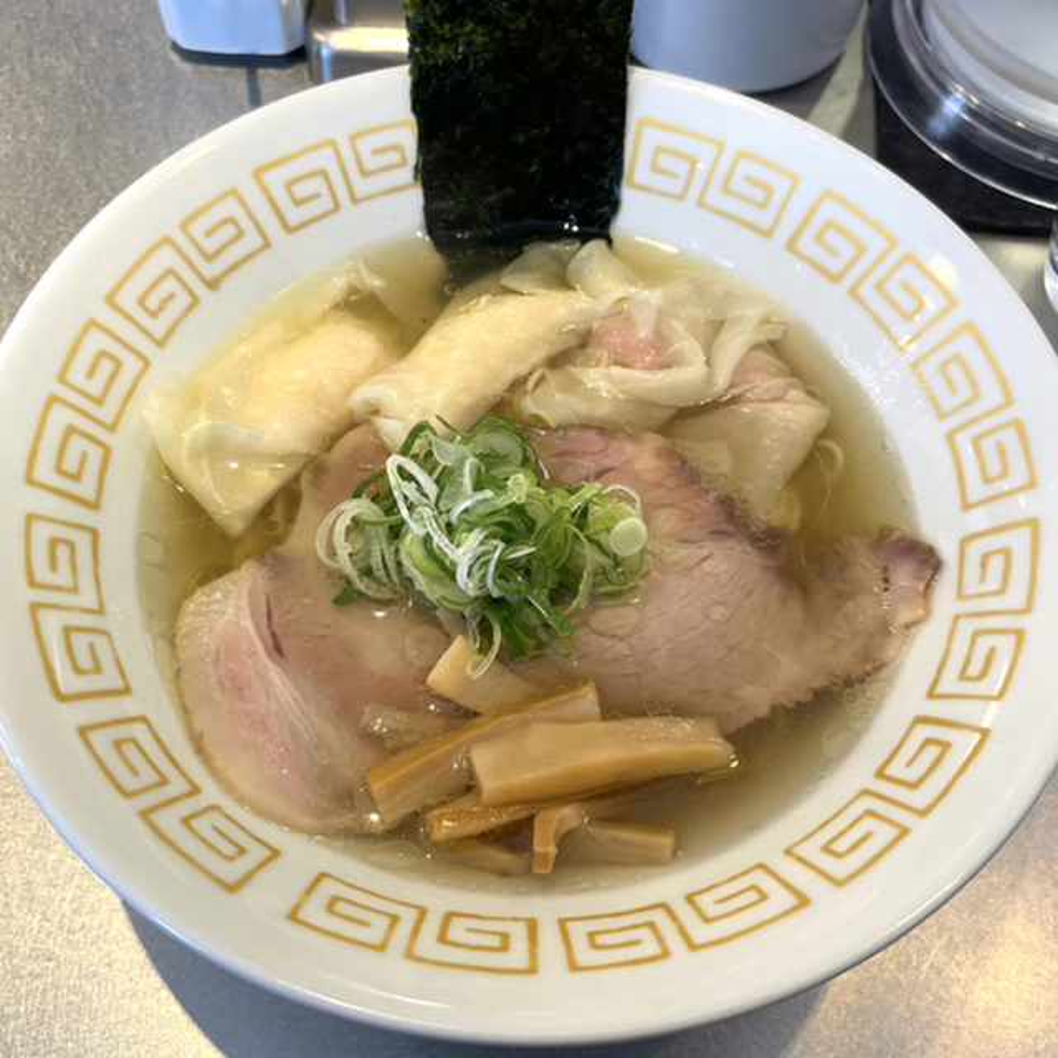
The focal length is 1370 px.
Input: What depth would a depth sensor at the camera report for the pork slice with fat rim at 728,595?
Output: 279mm
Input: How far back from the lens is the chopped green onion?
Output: 252mm
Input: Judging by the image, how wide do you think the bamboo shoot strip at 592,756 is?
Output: 12mm
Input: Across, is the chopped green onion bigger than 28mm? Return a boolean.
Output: True
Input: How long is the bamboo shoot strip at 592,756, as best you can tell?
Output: 48mm
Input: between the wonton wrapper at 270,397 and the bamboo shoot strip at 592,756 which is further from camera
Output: The wonton wrapper
